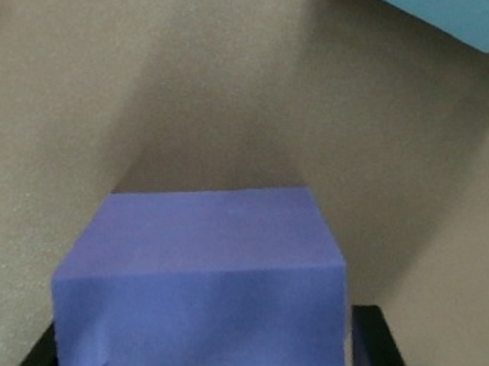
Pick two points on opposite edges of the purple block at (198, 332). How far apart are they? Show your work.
True size ~ 5.8 cm
Edge pixels: (57, 332), (345, 332)
Size in pixels = 345 - 57 = 288 px
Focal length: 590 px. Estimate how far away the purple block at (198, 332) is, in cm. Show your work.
Depth = focal length * true size / size in pixels = 590 * 5.8 / 288 = 11.9 cm
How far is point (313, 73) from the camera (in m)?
0.171
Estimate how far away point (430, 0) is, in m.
0.140
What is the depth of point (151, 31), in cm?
16.9
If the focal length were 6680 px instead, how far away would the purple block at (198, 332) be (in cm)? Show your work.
Depth = focal length * true size / size in pixels = 6680 * 5.8 / 288 = 134.5 cm
